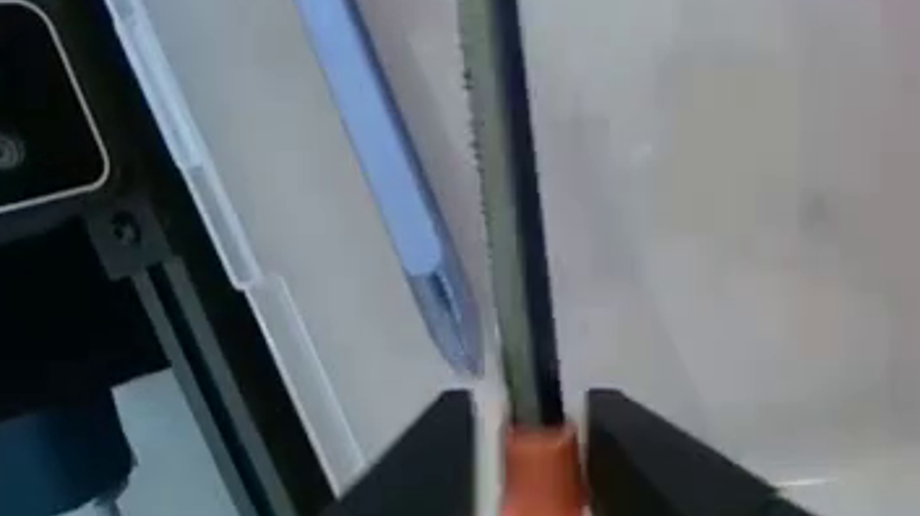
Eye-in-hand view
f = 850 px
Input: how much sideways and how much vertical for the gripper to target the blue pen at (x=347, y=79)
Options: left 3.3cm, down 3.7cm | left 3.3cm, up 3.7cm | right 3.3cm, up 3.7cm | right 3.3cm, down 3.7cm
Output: left 3.3cm, up 3.7cm
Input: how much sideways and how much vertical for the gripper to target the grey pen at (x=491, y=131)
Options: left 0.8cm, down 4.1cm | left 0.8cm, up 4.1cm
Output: left 0.8cm, up 4.1cm
